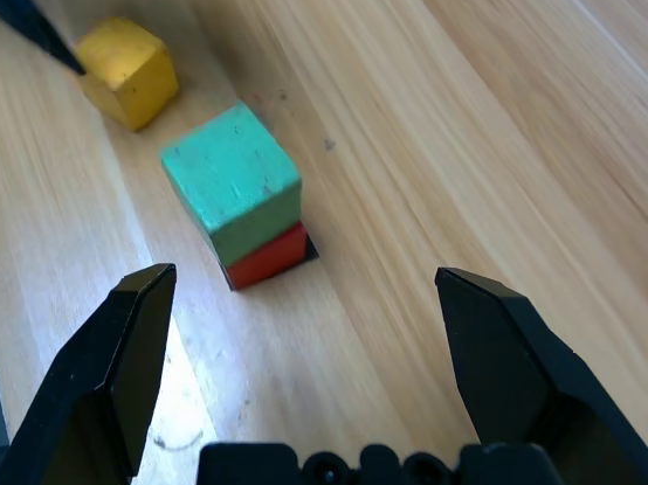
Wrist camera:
Is the width of the green block at pixel (235,182) greater than 0.03 meters?
Answer:
yes
Seen from the wrist camera, is moving the green block at pixel (235,182) toward the yellow block at pixel (129,81) a move to the right or to the left?
Answer:
left
For a robot that picked up the red block at pixel (282,253), which way would it carry it to reach the yellow block at pixel (129,81), left or right in the frame?
Answer:
left
In the image, to move the green block at pixel (235,182) to the yellow block at pixel (129,81), is the direction down or up?
Answer:
up
To drag the red block at pixel (282,253) across to the yellow block at pixel (129,81), does it go up or down in the image?
Answer:
up
